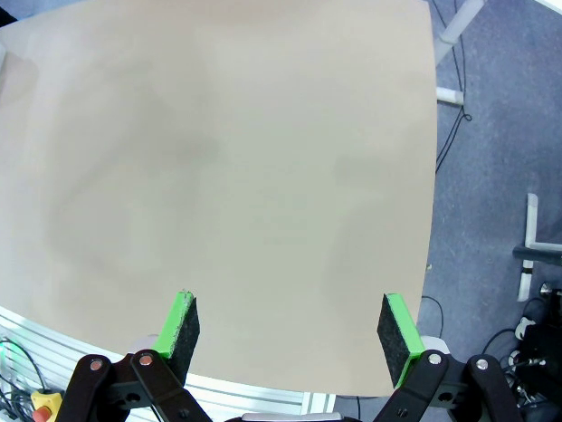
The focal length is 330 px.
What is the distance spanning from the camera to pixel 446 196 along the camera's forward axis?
4.162ft

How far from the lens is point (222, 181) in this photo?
16.54 inches

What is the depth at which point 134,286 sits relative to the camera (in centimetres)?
42.3

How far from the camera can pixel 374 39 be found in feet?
1.357

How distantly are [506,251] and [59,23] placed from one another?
67.96 inches

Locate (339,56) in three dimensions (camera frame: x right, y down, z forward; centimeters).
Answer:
(8.1, -21.3, 41.6)

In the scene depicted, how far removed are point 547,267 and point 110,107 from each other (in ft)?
5.857

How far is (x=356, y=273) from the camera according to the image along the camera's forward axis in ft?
1.328

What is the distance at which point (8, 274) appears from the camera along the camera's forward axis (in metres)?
0.443

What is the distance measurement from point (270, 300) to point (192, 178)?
0.188 metres

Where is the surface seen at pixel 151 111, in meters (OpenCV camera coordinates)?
(-0.184, -0.142, 0.431)

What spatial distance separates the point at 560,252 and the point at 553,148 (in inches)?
25.24

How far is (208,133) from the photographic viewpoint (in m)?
0.424

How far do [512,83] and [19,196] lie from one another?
1.888 m

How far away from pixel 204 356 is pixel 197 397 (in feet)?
0.743

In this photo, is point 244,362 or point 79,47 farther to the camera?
point 79,47

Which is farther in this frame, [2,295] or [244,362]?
[2,295]

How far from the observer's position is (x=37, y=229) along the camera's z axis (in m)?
0.440

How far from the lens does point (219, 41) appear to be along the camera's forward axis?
16.86 inches

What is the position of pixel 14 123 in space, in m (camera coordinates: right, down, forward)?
(-0.499, -0.166, 0.454)

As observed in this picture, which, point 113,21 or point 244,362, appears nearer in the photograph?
point 244,362
